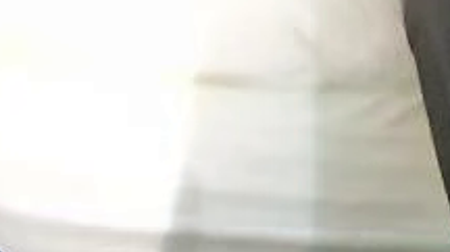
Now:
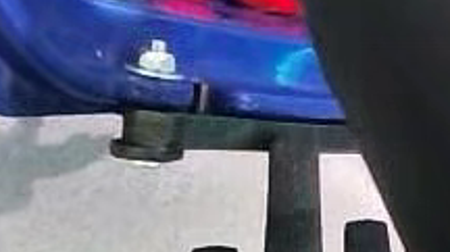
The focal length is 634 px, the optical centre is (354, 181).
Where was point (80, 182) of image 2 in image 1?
out of view
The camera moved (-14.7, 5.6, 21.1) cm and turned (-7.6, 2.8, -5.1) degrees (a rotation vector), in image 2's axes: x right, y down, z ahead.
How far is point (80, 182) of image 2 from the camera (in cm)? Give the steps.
Same point in image 1: out of view, so can't triangulate
Estimated depth ≈ 50.7 cm
